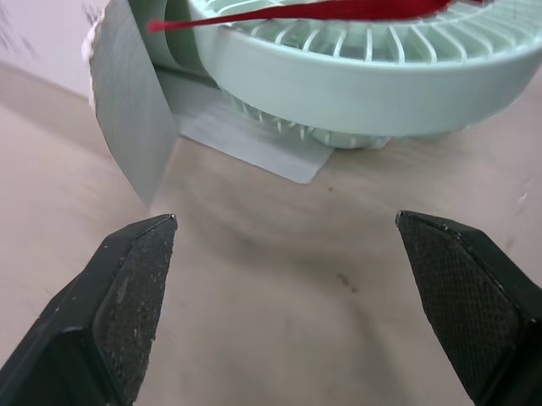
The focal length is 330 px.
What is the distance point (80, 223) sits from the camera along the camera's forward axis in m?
0.161

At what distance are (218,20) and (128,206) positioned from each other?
0.104m

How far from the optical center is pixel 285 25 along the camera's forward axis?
0.101 meters

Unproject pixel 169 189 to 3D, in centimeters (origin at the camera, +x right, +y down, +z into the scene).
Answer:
(-5.3, -0.7, 17.3)

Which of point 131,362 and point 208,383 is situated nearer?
point 131,362

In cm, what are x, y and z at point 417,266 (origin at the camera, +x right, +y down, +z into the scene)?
(4.1, 1.8, 9.2)

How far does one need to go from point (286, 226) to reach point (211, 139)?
7.7 cm

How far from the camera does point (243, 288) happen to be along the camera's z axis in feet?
0.436

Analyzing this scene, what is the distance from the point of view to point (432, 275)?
84 mm

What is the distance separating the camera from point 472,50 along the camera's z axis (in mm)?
96

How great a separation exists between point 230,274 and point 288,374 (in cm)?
4.4

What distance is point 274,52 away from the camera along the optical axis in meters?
0.097

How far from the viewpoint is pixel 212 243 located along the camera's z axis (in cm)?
14.9

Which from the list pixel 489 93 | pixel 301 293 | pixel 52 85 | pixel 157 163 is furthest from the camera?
pixel 52 85

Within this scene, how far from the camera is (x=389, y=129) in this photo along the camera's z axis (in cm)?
10.4

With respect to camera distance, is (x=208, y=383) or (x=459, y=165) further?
(x=459, y=165)

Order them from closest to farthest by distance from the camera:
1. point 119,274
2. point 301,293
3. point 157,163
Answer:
point 119,274 → point 301,293 → point 157,163

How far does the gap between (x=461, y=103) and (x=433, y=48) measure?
1.9 centimetres

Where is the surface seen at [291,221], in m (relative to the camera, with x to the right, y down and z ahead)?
(0.009, 0.008, 0.153)

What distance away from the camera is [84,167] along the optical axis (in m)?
0.188

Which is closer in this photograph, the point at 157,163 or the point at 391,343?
the point at 391,343
